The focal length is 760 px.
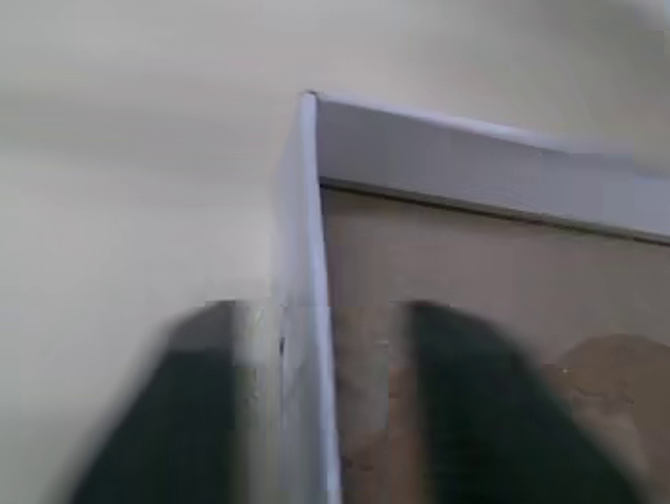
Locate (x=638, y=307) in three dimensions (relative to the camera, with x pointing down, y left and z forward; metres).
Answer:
(0.011, -0.060, 0.158)

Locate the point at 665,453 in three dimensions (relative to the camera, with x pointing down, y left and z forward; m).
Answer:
(0.037, -0.060, 0.143)

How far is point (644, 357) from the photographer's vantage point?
0.15 meters

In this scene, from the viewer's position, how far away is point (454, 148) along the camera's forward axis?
143 millimetres

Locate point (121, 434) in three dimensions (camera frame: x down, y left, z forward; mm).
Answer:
(18, 21, 72)

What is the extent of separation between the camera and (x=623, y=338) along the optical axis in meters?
0.15

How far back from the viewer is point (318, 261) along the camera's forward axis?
106 millimetres

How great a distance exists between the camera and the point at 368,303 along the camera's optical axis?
132mm

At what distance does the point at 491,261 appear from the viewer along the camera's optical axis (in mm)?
148

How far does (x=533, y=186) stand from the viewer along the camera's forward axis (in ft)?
0.50

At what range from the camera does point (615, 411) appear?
0.468 feet

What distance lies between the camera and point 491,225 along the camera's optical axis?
15.2 cm
